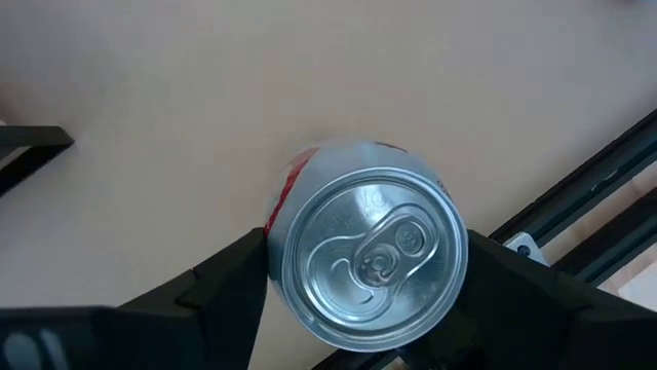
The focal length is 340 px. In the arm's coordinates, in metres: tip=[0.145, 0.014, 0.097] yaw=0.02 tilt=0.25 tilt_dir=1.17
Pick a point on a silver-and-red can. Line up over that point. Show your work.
Silver-and-red can: pixel (365, 256)
Going straight down, the gripper lands at: (363, 244)
Gap right in the picture ≈ -0.002 m
Gap up in the picture ≈ 0.002 m
Picture right, in the arm's axes = (cos(yaw), sin(yaw)) = (cos(0.02), sin(0.02)) = (1.000, 0.020)
Picture up, in the arm's axes = (-sin(yaw), cos(yaw)) = (-0.020, 1.000)
Move = gap right * picture right + gap up * picture up = -0.002 * (1.000, 0.020) + 0.002 * (-0.020, 1.000) = (-0.002, 0.002) m
Target = tip + move = (0.145, 0.014) + (-0.002, 0.002) = (0.143, 0.016) m
Length of the move = sqrt((-0.002)^2 + 0.002^2) = 0.003 m
Lined up before moving (within 0.02 m)? 0.003 < 0.02, so yes
